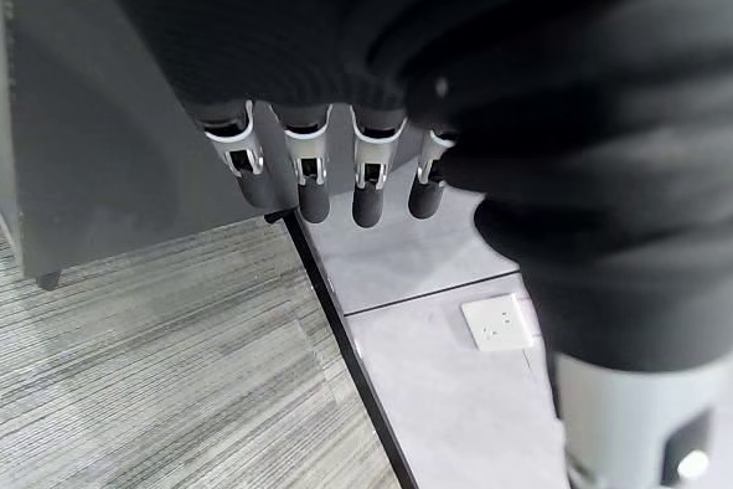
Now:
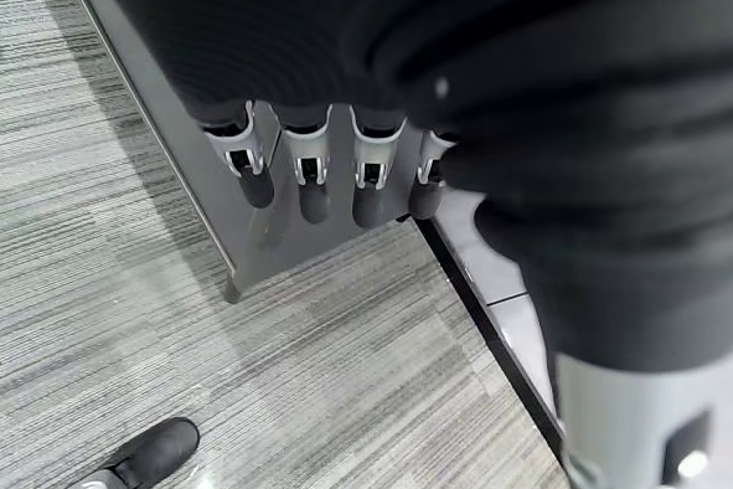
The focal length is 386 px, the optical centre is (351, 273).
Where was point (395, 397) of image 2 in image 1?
[239, 404]
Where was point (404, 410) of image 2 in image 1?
[249, 417]
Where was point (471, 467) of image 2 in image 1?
[310, 473]
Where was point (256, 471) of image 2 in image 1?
[54, 487]
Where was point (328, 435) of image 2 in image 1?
[154, 444]
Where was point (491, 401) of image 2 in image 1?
[338, 408]
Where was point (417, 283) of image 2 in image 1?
[280, 287]
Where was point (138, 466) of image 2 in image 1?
out of view
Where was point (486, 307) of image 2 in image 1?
[343, 317]
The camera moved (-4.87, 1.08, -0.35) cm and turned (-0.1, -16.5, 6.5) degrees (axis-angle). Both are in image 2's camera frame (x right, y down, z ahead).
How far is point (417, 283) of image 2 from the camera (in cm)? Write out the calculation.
Same point in image 1: (280, 287)
Lens distortion: small
With the camera's turn undone = (280, 287) rotated by (0.1, 16.5, -6.5) degrees = (394, 288)
Parallax in x = 394 − 417 = -23 px
Pixels from centre = 394 − 351 = 43 px
Depth = (focal length × move right − pixels from centre × move ahead) / parallax = (386 × (-4.87) − 43 × (-0.35)) / (-23) = (-1879.82 − (-15.05)) / (-23) = -1864.77 / (-23) = 81.1 cm
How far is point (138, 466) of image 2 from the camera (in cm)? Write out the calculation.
Same point in image 1: out of view, so can't triangulate
Estimated depth ≈ 52.5 cm
